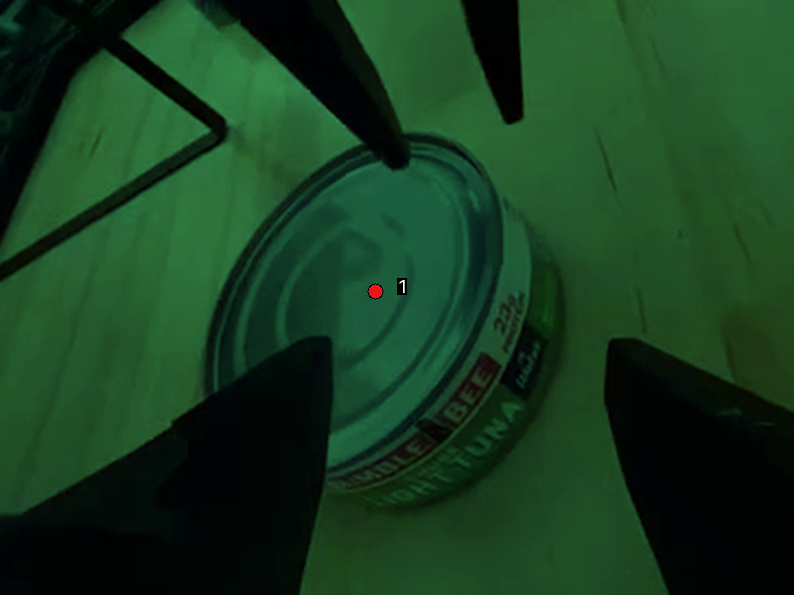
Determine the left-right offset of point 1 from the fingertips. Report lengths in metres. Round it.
left by 0.02

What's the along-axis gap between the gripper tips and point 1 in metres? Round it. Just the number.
0.05

